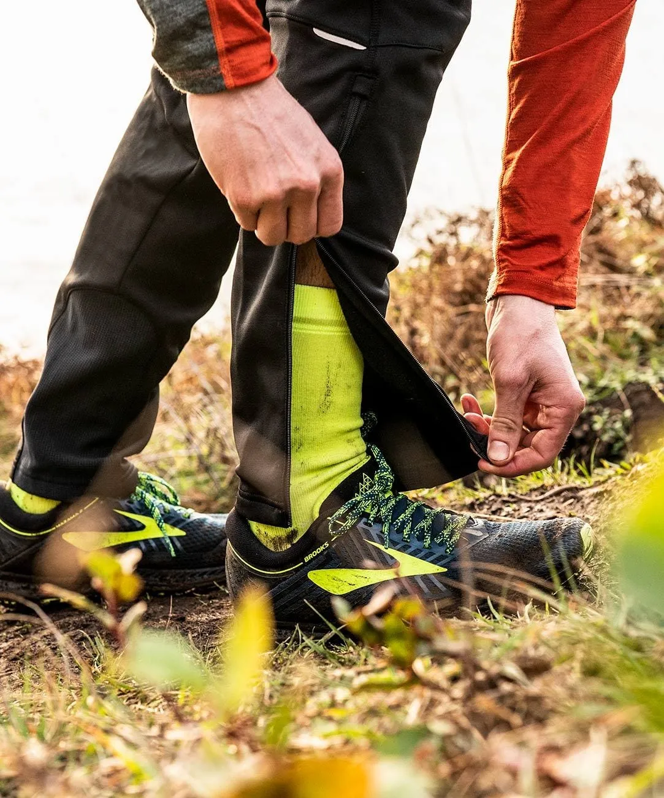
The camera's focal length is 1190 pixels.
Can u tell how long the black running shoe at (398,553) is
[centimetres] Roughly 29.6 centimetres at its longest.
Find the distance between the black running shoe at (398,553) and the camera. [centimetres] The camera is 96.5 centimetres from the black running shoe at (398,553).
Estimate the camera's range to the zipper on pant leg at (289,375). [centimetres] 95.0 centimetres.
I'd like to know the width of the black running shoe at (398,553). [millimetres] 118 millimetres wide.
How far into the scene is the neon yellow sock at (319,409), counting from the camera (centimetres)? Roughly 97.2 centimetres from the viewpoint.
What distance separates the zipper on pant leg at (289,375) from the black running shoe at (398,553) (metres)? Close to 0.169 metres.
